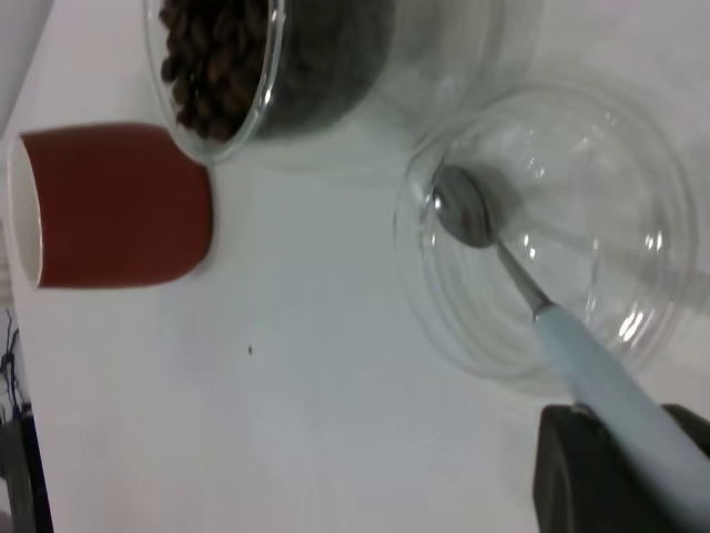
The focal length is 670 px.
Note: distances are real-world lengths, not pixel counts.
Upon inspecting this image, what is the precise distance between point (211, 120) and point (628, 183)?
114mm

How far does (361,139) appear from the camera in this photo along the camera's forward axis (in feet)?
0.853

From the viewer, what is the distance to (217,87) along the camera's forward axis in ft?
0.622

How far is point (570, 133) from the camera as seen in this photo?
0.185m

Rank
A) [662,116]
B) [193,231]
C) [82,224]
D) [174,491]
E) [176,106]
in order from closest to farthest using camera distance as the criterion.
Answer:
[662,116] < [176,106] < [82,224] < [193,231] < [174,491]

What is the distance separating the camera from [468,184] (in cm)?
21.2

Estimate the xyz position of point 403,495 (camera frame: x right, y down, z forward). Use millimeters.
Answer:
(21, 88, 267)

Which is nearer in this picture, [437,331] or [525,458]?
[525,458]

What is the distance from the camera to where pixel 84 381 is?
64.8 cm

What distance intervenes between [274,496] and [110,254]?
15.2 cm

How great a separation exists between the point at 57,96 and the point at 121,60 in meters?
0.181

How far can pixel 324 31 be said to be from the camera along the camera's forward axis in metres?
0.163

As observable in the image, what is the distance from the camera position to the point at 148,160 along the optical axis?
1.160 ft

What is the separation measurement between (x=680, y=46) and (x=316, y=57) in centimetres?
8.5

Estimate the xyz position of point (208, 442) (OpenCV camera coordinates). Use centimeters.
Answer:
(-8.8, 10.5, 42.0)

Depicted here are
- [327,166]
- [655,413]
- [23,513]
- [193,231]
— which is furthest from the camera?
[23,513]

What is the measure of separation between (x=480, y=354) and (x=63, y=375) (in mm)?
606

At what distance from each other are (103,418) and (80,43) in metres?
0.318

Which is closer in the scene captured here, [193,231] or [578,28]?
[578,28]

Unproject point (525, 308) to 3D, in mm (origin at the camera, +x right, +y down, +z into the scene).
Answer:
(53, 11, 205)

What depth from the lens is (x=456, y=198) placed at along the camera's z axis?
0.215 m

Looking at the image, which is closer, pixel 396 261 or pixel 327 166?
pixel 396 261

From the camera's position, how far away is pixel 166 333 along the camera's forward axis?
45.3 centimetres
